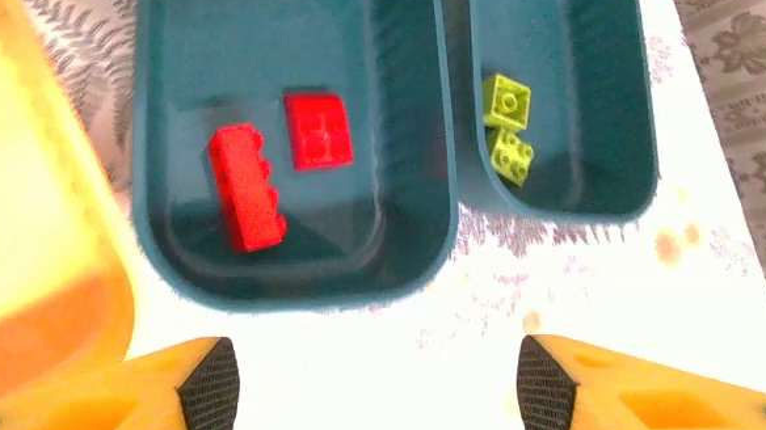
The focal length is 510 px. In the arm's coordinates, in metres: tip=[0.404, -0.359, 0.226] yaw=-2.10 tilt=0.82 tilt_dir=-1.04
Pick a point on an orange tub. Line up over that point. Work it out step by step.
Orange tub: at (22, 184)
Going straight down, the gripper lands at: (197, 320)
Error right in the picture ≈ -0.087 m
Error up in the picture ≈ 0.066 m
Picture right, in the arm's axes = (cos(yaw), sin(yaw)) = (cos(-2.10), sin(-2.10)) = (-0.505, -0.863)
Picture up, in the arm's axes = (-sin(yaw), cos(yaw)) = (0.863, -0.505)
Move = error right × picture right + error up × picture up = -0.087 × (-0.505, -0.863) + 0.066 × (0.863, -0.505) = (0.101, 0.042) m
Goal = tip + move = (0.404, -0.359) + (0.101, 0.042) = (0.505, -0.317) m
Distance to move = √(0.101² + 0.042²) = 0.109 m
Lined up to begin with (within 0.02 m)? 0.109 ≥ 0.02, so no
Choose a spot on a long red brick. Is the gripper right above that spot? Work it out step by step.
Long red brick: at (245, 186)
Going straight down, the gripper lands at: (197, 320)
Error right in the picture ≈ 0.014 m
Error up in the picture ≈ 0.066 m
Picture right, in the arm's axes = (cos(yaw), sin(yaw)) = (cos(-2.10), sin(-2.10)) = (-0.505, -0.863)
Picture up, in the arm's axes = (-sin(yaw), cos(yaw)) = (0.863, -0.505)
Move = error right × picture right + error up × picture up = 0.014 × (-0.505, -0.863) + 0.066 × (0.863, -0.505) = (0.050, -0.045) m
Goal = tip + move = (0.404, -0.359) + (0.050, -0.045) = (0.454, -0.404) m
Distance to move = √(0.050² + (-0.045)²) = 0.067 m
Lined up (within 0.02 m)? 0.067 ≥ 0.02, so no
